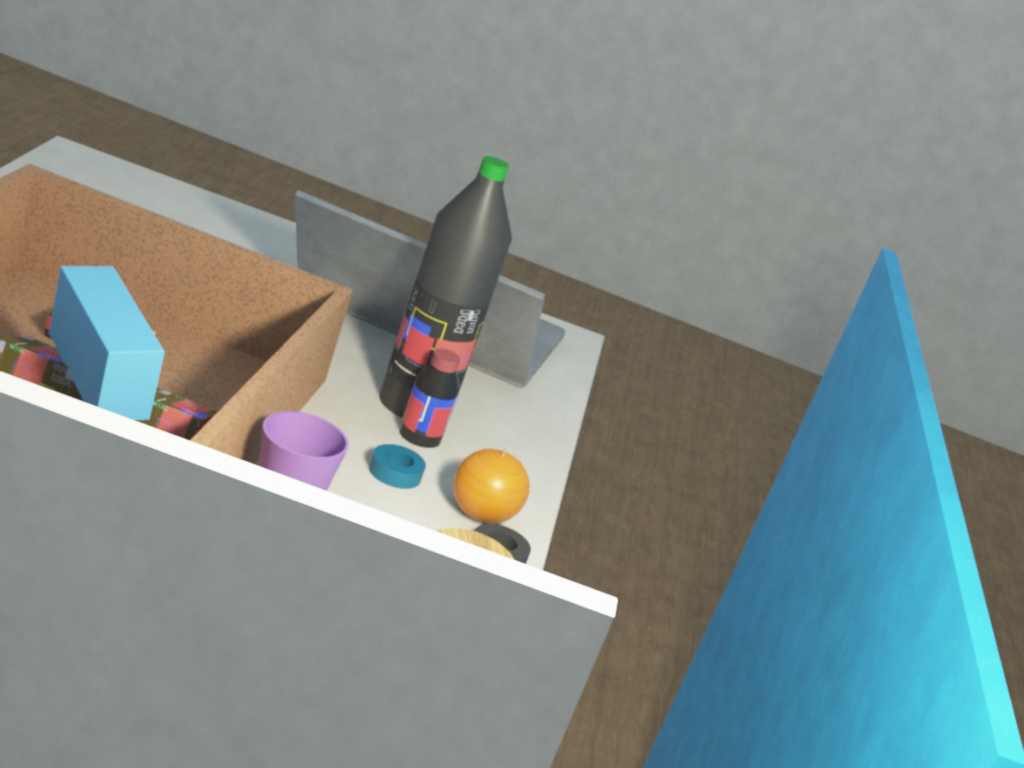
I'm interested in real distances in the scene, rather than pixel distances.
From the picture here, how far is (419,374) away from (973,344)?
3.269 metres

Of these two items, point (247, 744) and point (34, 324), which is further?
point (34, 324)

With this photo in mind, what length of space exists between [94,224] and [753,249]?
3.146 meters

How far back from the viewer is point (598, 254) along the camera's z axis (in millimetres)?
4745

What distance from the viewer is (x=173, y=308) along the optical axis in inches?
69.13

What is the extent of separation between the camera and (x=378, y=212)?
4.755 meters

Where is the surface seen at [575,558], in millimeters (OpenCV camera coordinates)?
(137, 377, 3293)

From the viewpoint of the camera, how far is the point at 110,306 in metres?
1.403

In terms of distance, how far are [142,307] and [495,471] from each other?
491 mm

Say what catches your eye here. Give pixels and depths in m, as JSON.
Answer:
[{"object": "block", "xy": [105, 341], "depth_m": 1.352}]

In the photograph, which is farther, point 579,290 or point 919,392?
point 579,290

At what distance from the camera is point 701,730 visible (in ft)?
6.842

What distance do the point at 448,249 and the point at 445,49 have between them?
10.104ft

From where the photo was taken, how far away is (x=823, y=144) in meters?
4.471

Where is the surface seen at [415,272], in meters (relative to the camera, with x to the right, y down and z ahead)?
(-0.115, -0.132, 1.810)

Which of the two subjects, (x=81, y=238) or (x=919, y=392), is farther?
(x=81, y=238)

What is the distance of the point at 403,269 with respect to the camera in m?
1.815

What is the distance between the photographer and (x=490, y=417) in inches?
71.63
